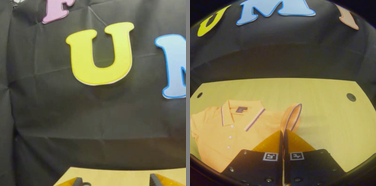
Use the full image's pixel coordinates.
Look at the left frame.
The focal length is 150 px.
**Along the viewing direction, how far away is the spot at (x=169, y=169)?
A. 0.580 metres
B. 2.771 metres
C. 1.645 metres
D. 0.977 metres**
A.

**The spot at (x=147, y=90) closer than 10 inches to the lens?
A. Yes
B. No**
B.

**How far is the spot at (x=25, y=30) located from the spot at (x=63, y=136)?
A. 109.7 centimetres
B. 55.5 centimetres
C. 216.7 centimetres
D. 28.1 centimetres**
A.

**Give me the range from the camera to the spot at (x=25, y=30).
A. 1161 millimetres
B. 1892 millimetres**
A.

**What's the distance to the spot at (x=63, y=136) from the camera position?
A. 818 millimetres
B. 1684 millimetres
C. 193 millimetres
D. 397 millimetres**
A.

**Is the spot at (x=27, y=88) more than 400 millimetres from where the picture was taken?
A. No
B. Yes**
B.

